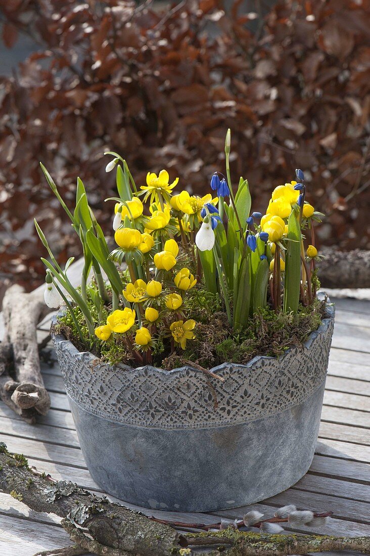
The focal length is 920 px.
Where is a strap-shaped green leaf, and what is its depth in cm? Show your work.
Position in the image: (292, 266)
Edge pixels: (290, 311), (294, 211)
Size in pixels = √((294 − 290)² + (311 − 211)²) = 100 px
Real size ≈ 9.8 cm
Distance = focal length × real size / size in pixels = 920 × 9.8 / 100 = 90.2 cm
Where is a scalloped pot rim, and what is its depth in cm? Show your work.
Position in the image: (214, 370)
Edge pixels: (71, 354), (327, 327)
Size in pixels = √((327 − 71)² + (354 − 327)²) = 257 px
Real size ≈ 25.5 cm
Distance = focal length × real size / size in pixels = 920 × 25.5 / 257 = 91.3 cm
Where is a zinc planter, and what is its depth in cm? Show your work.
Position in the image: (199, 424)
Edge pixels: (79, 433), (319, 418)
Size in pixels = √((319 − 79)² + (433 − 418)²) = 240 px
Real size ≈ 23.6 cm
Distance = focal length × real size / size in pixels = 920 × 23.6 / 240 = 90.5 cm
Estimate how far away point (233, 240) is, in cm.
92.4
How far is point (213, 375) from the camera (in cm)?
86.1
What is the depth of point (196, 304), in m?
0.937
